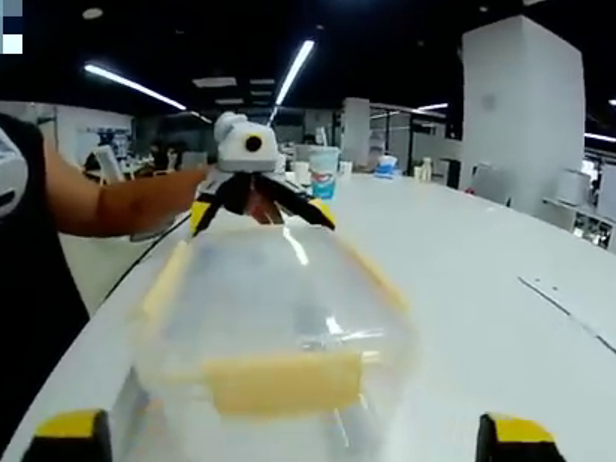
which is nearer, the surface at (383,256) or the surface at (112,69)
the surface at (383,256)
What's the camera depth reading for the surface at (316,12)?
336.4 cm
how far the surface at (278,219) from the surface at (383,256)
17.1 cm
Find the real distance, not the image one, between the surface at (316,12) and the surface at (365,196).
356.2 cm
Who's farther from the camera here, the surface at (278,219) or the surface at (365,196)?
the surface at (365,196)
